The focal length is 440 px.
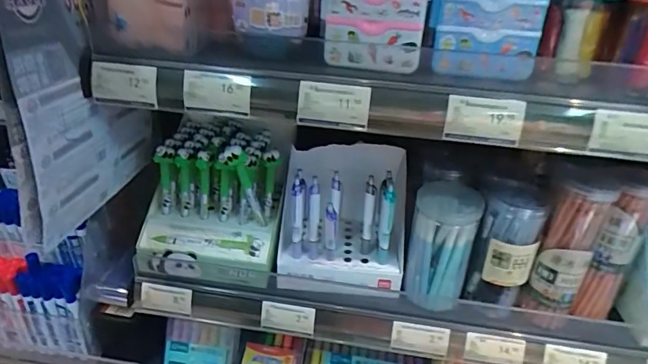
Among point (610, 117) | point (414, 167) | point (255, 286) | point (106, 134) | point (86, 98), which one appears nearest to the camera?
point (610, 117)

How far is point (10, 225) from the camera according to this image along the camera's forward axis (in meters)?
0.627

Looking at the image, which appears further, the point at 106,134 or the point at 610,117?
the point at 106,134

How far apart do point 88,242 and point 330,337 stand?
1.239ft

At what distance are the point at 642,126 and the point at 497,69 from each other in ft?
0.422

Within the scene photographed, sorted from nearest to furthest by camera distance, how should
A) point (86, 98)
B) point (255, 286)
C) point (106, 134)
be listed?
1. point (86, 98)
2. point (106, 134)
3. point (255, 286)

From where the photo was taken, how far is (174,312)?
21.93 inches

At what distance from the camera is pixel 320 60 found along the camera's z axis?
0.416 meters

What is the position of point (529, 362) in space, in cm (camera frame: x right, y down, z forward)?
(23.8, 20.9, 51.0)

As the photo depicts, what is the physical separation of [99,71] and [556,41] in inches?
17.41

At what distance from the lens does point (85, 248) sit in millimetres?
638

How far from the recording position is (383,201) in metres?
0.502

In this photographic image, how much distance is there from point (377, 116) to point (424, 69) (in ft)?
0.193

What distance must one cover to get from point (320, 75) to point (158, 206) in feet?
0.974

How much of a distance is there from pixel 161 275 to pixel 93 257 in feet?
0.529

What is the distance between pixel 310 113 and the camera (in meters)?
0.402

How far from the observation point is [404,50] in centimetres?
39.4

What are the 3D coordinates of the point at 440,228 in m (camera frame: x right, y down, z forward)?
(0.126, 0.051, 0.478)

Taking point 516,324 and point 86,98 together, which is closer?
point 86,98

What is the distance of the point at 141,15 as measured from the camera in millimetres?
428

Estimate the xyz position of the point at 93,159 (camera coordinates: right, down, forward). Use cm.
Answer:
(-24.0, -2.4, 45.8)

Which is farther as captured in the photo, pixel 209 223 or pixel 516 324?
pixel 209 223

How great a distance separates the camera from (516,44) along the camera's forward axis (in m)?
0.401
